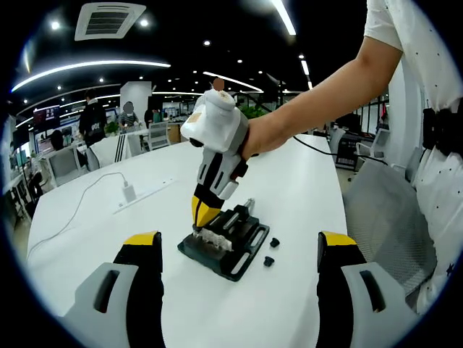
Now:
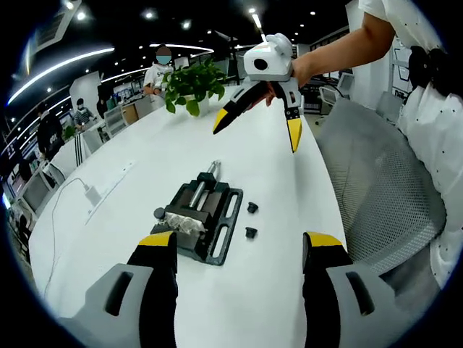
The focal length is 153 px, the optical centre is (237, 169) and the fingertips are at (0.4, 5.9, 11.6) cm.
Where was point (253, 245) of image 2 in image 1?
[270, 271]
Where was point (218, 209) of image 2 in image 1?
[245, 237]
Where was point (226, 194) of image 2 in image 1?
[255, 227]
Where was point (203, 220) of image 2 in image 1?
[233, 241]
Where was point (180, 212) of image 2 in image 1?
[214, 231]
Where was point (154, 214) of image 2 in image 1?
[192, 227]
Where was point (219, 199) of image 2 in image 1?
[248, 230]
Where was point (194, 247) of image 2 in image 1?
[219, 261]
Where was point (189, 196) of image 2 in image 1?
[223, 221]
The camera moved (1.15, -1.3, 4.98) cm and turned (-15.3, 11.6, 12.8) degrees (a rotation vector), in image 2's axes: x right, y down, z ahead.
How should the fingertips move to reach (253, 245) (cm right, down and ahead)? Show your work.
Same point in image 1: (270, 271)
Lens distortion: too large to triangulate
Depth by eye ≈ 20.6 cm
Right of the camera ≈ 2.4 cm
Down from the camera ≈ 11.1 cm
Offset = (right, down, depth) - fingertips = (2.4, 11.1, 20.6) - (0.4, 5.9, 11.6) = (2.0, 5.2, 9.0) cm
Between the fingers? no
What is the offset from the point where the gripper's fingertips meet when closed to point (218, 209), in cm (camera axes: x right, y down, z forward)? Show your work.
Same point in image 1: (245, 237)
Lens distortion: too large to triangulate
Depth by eye ≈ 24.4 cm
Right of the camera = (x - centre x) · depth / focal length = (218 - 237) · 24.4 / 153 = -3.0 cm
Down from the camera = (y - centre y) · depth / focal length = (209 - 169) · 24.4 / 153 = 6.4 cm
Offset = (right, down, depth) - fingertips = (-3.0, 6.4, 24.4) - (0.4, 5.9, 11.6) = (-3.4, 0.5, 12.8) cm
Between the fingers? no
